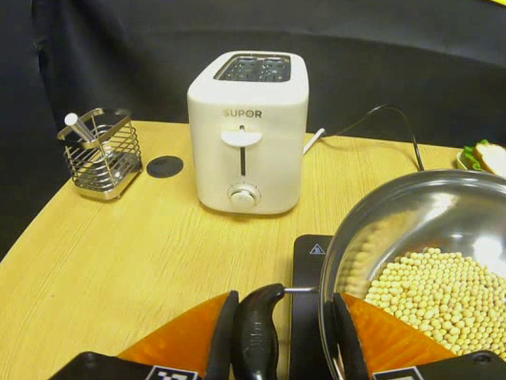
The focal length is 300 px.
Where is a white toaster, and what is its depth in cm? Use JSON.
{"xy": [247, 94], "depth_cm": 25.5}
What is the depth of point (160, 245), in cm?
28.0
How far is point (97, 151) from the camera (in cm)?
29.5
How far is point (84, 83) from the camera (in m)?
0.49
